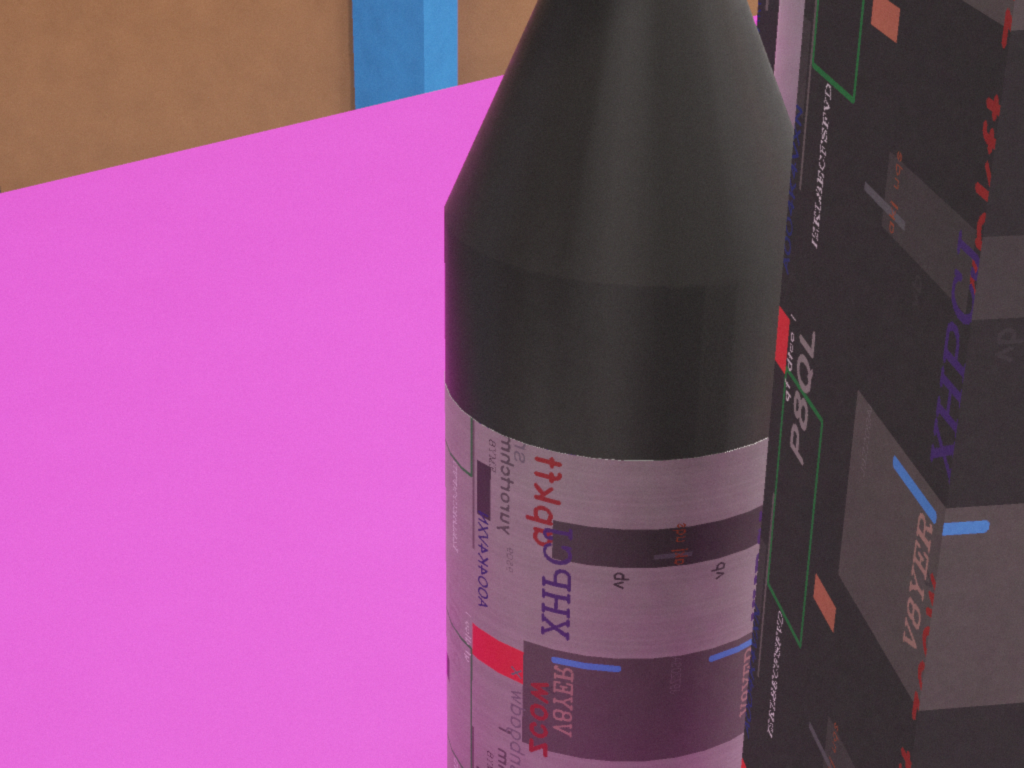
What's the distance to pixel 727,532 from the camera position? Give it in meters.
Roughly 0.341 metres.
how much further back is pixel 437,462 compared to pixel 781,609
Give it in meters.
by 0.423 metres
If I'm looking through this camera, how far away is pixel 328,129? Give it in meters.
Somewhere near 1.014 metres.
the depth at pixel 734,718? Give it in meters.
That's 0.364 metres.
